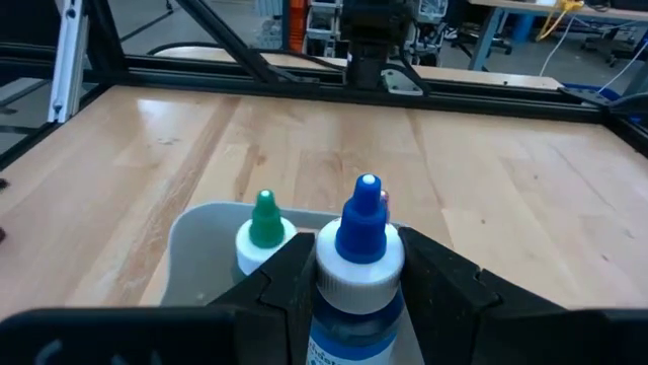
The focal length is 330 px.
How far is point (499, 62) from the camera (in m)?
3.140
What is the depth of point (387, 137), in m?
0.410
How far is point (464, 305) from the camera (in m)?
0.064
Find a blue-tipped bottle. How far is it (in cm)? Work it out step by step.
Pixel: (358, 303)
Endpoints: (318, 268), (399, 274)
Span in pixels = sqrt((399 - 318)^2 + (274 - 268)^2) = 81 px
Real span ≈ 2.3 cm
Distance from the camera = focal length * real span / span in pixels = 330 * 2.3 / 81 = 9.4 cm
